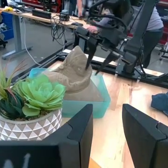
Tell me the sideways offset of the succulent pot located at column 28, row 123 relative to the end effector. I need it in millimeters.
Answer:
Left: 123 mm
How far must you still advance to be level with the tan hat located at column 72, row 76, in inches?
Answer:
13.1 in
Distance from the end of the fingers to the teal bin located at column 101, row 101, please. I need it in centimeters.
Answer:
35.6 cm
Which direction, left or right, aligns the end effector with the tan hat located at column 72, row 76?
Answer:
Left
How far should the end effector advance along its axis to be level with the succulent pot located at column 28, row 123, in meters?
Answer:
0.120 m
